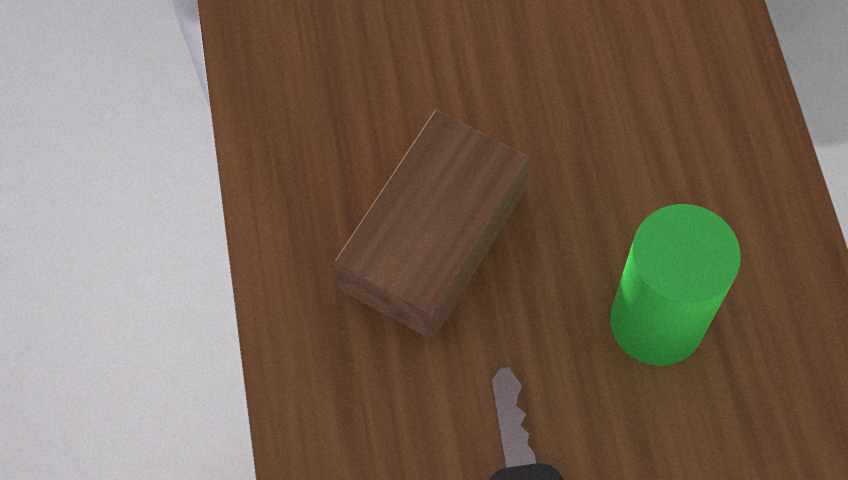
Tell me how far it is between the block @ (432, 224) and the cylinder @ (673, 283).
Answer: 73 millimetres
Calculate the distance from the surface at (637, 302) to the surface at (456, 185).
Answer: 64 millimetres
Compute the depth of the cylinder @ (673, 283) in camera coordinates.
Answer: 320 millimetres
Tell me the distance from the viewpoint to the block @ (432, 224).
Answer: 359 millimetres
